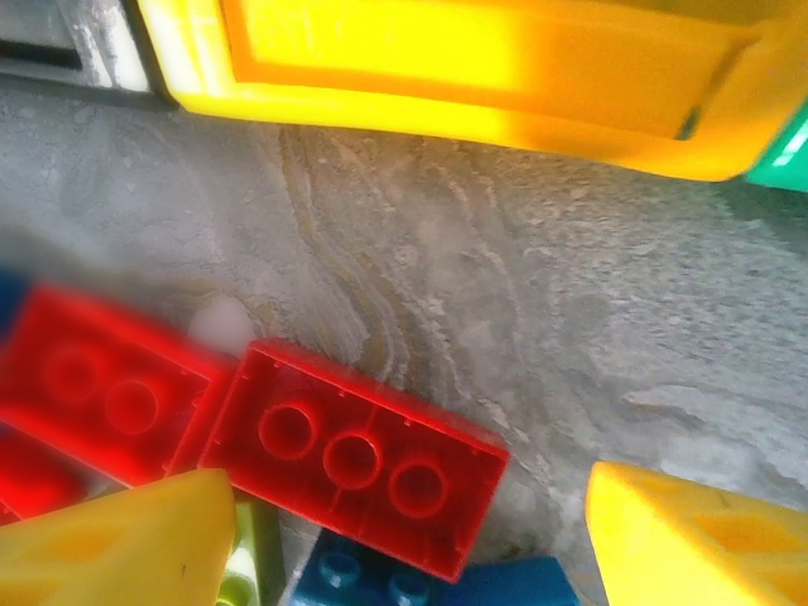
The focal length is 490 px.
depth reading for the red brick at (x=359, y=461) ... 12 cm
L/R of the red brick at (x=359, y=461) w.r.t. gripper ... Left
